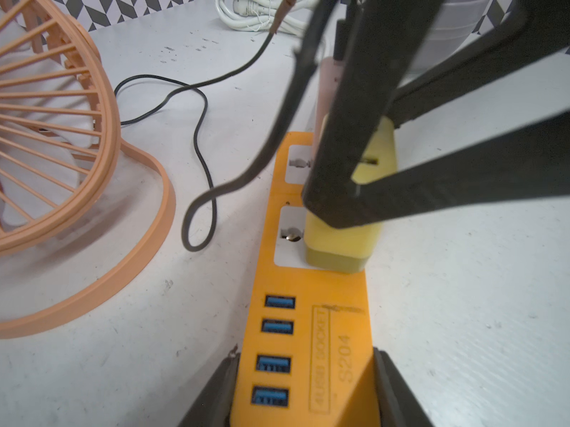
Looking from the camera, how much further away is the point at (88, 261) than the point at (303, 283)?
A: 66 mm
B: 41 mm
Answer: B
Quick sanity check: the point at (56, 54) more than 300 mm out from the camera?
A: No
B: Yes
Answer: A
What is the distance between the camera and the orange-yellow rectangular plastic power strip near (338, 289)?
A: 49 mm
B: 70 mm
C: 102 mm
Answer: C
Report the depth value at the point at (144, 406).
A: 56 mm
B: 32 mm
C: 19 mm
D: 98 mm
Answer: D
Find the depth of the point at (68, 349).
A: 51 mm
B: 110 mm
Answer: B
How far away from the viewer does the point at (237, 385) sit?
A: 79 mm
B: 47 mm
Answer: A
